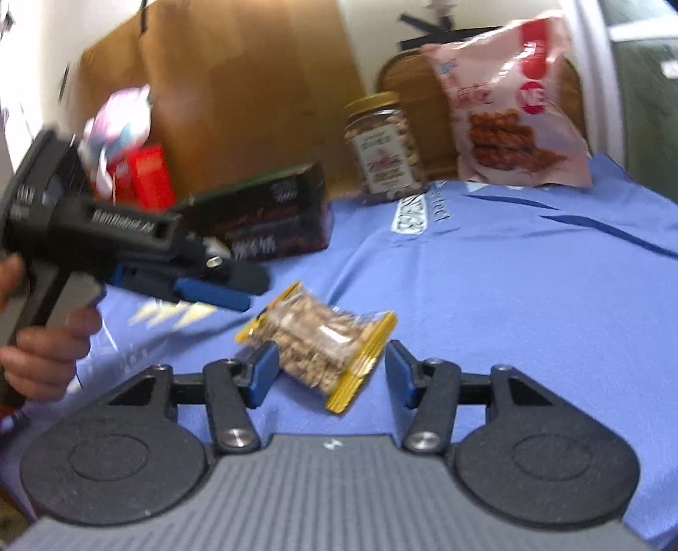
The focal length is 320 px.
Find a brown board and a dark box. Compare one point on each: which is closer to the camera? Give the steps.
Brown board: pixel (220, 84), depth ≈ 48.6 cm
Dark box: pixel (271, 215), depth ≈ 31.4 cm
Compare the depths: 31.4 < 48.6
Closer to the camera: dark box
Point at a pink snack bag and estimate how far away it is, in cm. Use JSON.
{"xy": [512, 110], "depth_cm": 30.2}
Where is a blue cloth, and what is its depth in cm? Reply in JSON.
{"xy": [508, 296], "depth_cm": 18.4}
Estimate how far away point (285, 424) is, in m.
0.147
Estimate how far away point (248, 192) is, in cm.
30.5
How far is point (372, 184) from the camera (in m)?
0.437
